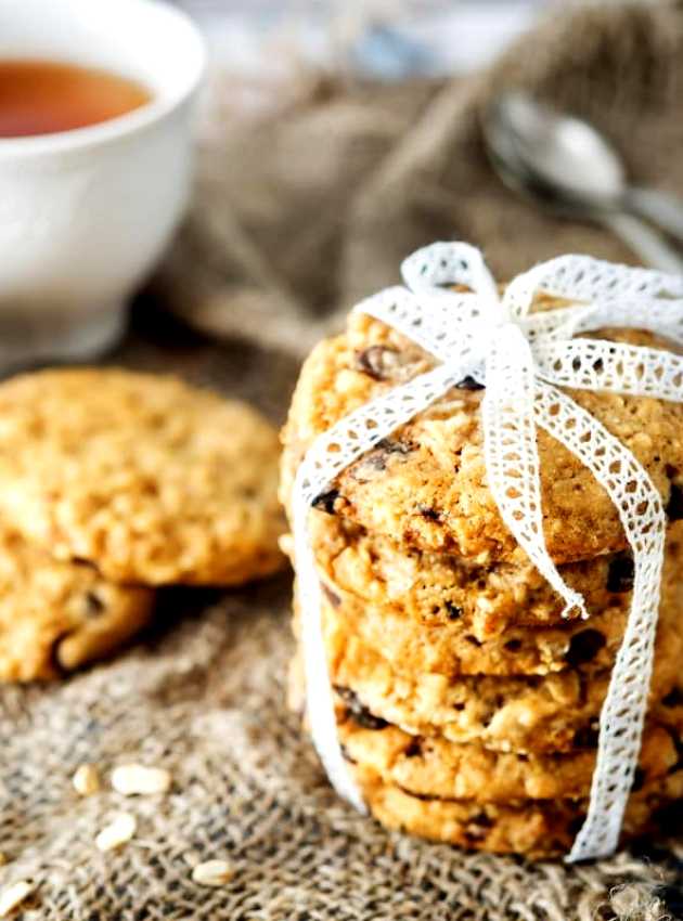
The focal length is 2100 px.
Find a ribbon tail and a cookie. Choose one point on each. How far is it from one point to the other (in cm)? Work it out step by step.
Ribbon tail: pixel (640, 615), depth ≈ 38.1 cm
Cookie: pixel (463, 580), depth ≈ 37.4 cm
Offset in the image plane ≈ 3.3 cm
Depth offset = 38.1 - 37.4 = 0.7 cm
Straight-line distance = √(offset in the image plane² + depth offset²) = √(3.3² + 0.7²) = 3.4 cm
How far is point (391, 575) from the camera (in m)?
0.38
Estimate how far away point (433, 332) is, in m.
0.40
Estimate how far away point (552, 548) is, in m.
0.37
